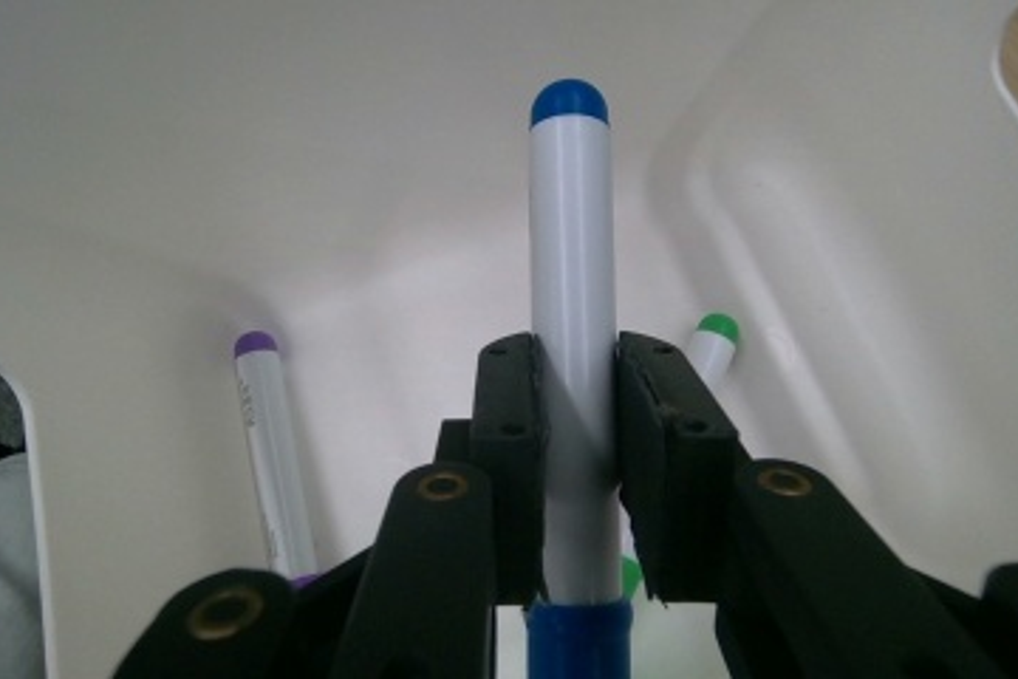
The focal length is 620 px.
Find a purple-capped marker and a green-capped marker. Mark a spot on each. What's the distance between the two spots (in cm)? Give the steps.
Purple-capped marker: pixel (270, 454), depth ≈ 20.9 cm
Green-capped marker: pixel (708, 343), depth ≈ 21.7 cm
Gap across the image ≈ 15.6 cm
Depth gap = 21.7 - 20.9 = 0.8 cm
Distance = √(gap across the image² + depth gap²) = √(15.6² + 0.8²) = 15.6 cm
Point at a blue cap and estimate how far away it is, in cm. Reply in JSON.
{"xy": [569, 103], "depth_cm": 9.6}
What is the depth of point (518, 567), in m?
0.074
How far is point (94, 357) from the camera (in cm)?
16.5
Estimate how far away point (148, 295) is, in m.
0.187
